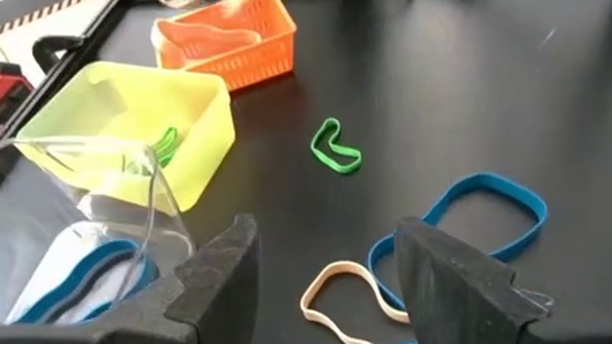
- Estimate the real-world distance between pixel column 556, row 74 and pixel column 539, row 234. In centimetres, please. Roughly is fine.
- 18 cm
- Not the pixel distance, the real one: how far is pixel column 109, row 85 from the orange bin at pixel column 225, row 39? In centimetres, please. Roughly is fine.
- 15 cm
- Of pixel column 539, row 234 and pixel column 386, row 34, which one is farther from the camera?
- Pixel column 386, row 34
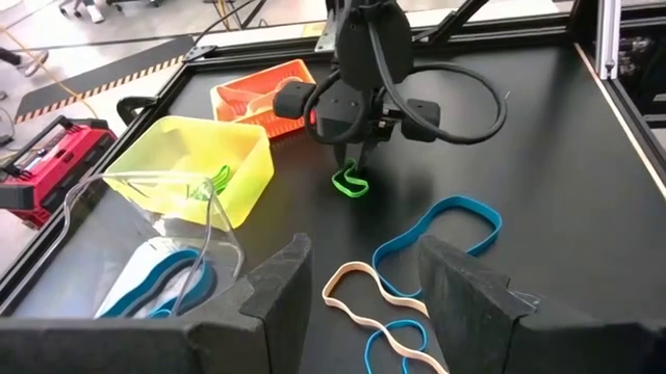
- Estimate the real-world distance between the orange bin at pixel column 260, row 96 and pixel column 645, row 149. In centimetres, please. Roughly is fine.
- 50 cm
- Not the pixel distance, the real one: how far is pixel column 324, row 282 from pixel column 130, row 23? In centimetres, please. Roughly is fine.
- 420 cm
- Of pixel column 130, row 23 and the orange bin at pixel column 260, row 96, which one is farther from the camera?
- Pixel column 130, row 23
